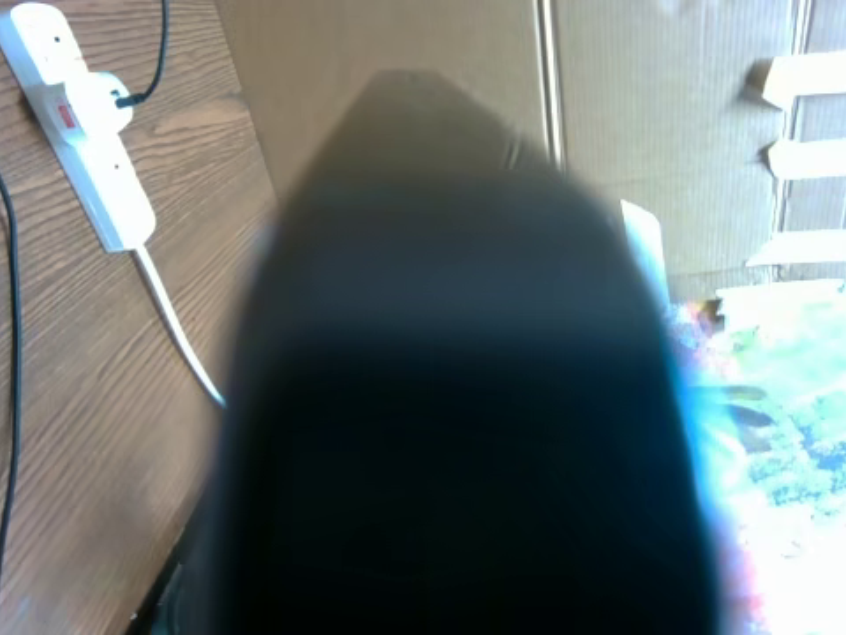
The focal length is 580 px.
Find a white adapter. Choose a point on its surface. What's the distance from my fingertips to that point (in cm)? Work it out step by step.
Where the fingertips would meet: pixel (400, 521), depth ~ 9.5 cm
White adapter: pixel (71, 94), depth ~ 44.5 cm
Ahead = object depth - fingertip depth = 44.5 - 9.5 = 35.0 cm
Right of the fingertips ~ -26.2 cm
Down from the fingertips ~ -21.0 cm
Total distance = sqrt(ahead**2 + right**2 + down**2) = sqrt(35.0**2 + (-26.2)**2 + (-21.0)**2) = 48.5 cm
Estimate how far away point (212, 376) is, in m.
0.68
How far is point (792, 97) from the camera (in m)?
0.76
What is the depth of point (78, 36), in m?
0.53
